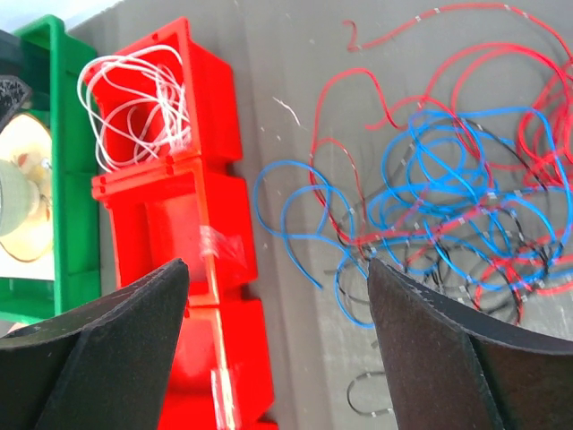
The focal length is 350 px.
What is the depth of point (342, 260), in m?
0.31
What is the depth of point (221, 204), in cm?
30.9
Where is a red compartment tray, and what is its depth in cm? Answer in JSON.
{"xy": [183, 210], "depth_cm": 39.2}
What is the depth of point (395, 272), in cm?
12.3
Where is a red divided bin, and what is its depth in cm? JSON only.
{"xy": [206, 75], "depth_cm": 32.1}
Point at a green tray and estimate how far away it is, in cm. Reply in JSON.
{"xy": [29, 300], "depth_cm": 51.0}
